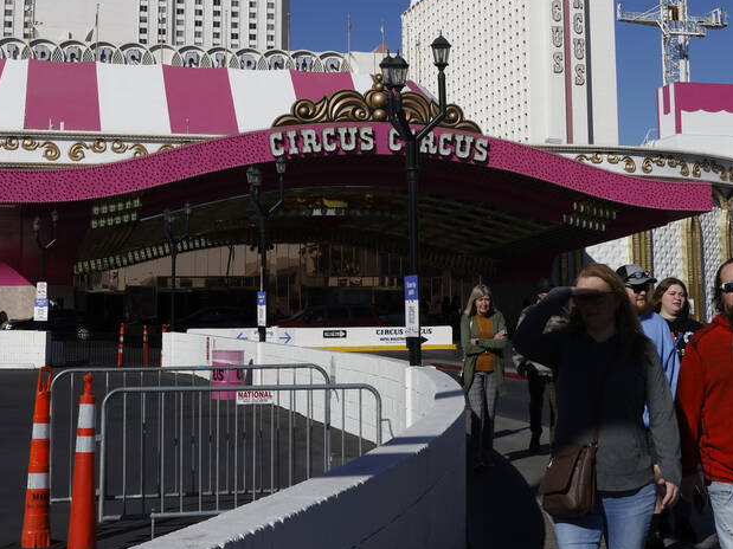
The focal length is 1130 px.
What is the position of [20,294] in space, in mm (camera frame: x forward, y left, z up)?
(44837, 13384, -712)

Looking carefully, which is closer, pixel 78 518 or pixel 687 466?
pixel 687 466

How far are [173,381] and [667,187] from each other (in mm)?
20608

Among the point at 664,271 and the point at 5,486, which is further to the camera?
the point at 664,271

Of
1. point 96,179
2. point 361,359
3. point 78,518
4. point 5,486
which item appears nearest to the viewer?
point 78,518

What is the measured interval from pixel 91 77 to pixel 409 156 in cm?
3797

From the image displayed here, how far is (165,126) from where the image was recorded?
49.5 metres

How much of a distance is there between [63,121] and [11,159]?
531 centimetres

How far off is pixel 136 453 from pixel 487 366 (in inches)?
171

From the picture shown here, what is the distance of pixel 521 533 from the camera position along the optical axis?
8.59m

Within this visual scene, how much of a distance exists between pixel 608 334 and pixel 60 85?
160 feet

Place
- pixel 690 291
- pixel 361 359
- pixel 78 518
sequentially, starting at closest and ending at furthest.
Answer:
pixel 78 518 < pixel 361 359 < pixel 690 291

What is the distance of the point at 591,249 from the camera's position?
165 feet

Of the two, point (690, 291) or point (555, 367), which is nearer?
point (555, 367)

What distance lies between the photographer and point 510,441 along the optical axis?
14.3 meters

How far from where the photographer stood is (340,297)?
55.8 m

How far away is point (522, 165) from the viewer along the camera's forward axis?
3497 cm

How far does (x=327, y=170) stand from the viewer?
37.7 m

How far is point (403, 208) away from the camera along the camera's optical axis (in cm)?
4432

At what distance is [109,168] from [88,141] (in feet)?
38.8

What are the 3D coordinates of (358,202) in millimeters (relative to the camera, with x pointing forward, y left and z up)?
(44150, 315, 2807)

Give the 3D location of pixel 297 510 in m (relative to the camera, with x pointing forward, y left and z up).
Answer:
(3.72, 0.22, -0.76)

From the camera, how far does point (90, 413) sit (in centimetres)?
783
